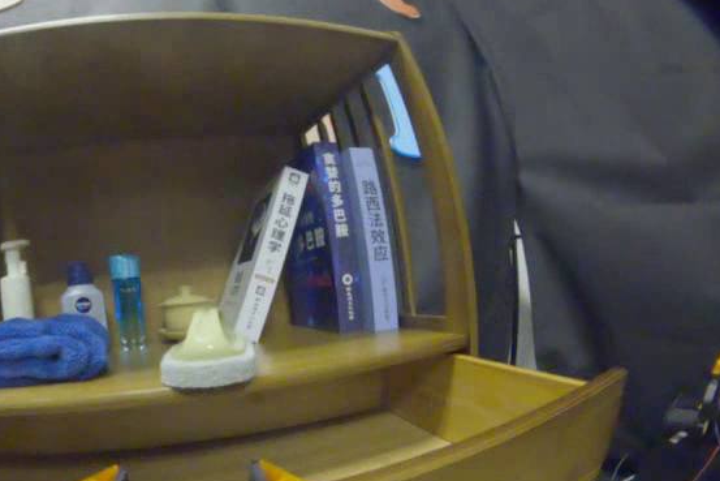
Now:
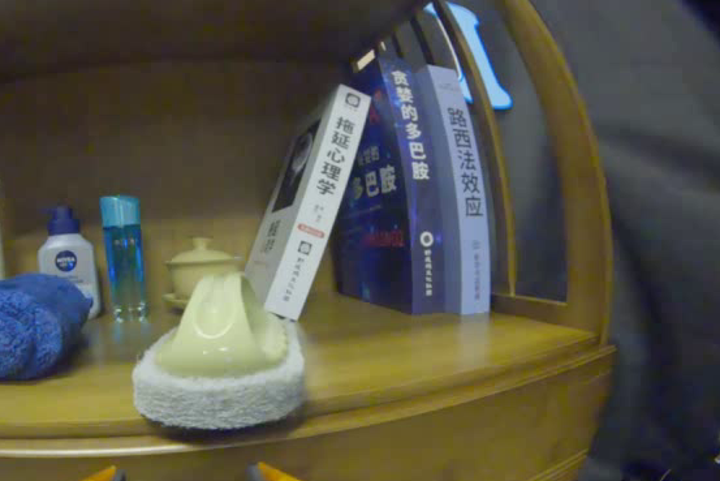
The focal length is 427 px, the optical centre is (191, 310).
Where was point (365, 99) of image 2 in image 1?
[303, 177]
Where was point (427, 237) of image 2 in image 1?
[348, 278]
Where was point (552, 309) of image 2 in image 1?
[438, 322]
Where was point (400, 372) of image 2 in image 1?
[315, 362]
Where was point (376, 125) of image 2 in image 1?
[311, 197]
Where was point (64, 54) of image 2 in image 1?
[73, 135]
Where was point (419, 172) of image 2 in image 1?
[341, 231]
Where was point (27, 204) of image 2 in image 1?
[47, 259]
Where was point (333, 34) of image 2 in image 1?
[284, 113]
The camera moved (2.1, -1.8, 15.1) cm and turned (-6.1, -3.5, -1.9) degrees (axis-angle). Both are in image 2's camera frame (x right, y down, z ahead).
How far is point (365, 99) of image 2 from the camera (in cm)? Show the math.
Same point in image 1: (303, 177)
Lens distortion: too large to triangulate
Estimated depth ~ 33.0 cm
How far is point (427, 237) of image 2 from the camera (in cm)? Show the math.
Same point in image 1: (348, 278)
Lens distortion: too large to triangulate
Estimated depth ~ 32.0 cm
